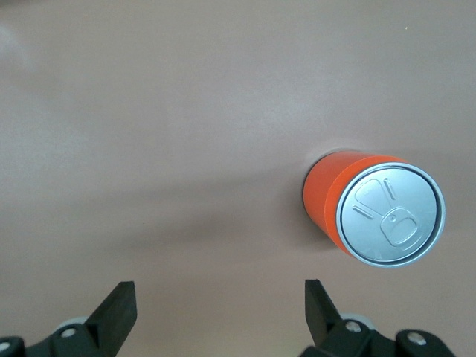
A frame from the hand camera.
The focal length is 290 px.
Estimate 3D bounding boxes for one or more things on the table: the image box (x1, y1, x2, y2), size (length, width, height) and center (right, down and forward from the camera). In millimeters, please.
orange soda can: [303, 151, 446, 267]; [179, 160, 202]; [226, 39, 530] mm

